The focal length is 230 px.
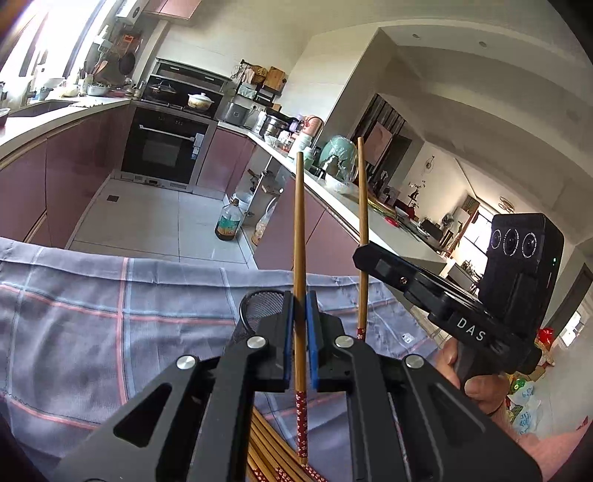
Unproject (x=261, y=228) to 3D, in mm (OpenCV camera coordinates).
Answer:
(-266, -80, 1645)

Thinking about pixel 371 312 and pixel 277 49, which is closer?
pixel 371 312

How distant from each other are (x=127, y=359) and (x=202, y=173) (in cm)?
218.4

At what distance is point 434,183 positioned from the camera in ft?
15.217

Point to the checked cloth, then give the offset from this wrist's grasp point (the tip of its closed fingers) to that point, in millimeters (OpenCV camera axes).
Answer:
(111,315), offset (-232, 59, 70)

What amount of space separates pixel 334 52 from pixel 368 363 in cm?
241.0

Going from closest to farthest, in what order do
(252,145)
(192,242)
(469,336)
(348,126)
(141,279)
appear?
(469,336), (141,279), (192,242), (348,126), (252,145)

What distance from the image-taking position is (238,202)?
1.688 meters

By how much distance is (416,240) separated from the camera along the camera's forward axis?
112.3cm

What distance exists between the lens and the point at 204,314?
0.947ft

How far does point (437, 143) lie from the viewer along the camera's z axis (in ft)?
11.775

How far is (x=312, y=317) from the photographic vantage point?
95mm

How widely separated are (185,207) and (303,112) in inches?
54.29

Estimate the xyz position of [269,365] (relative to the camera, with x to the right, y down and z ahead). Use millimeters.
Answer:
(-10, 44, 71)

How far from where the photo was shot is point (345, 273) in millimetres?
879

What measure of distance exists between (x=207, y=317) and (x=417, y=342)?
0.464 metres

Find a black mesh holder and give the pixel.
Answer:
[259, 308]

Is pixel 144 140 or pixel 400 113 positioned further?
pixel 400 113

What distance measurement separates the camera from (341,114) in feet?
5.278
